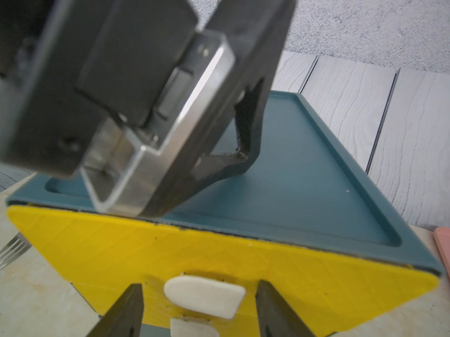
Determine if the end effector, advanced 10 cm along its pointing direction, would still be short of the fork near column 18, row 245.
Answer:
Yes.
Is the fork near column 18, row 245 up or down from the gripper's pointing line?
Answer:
Down.
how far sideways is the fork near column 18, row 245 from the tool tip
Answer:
Left by 28.3 cm.
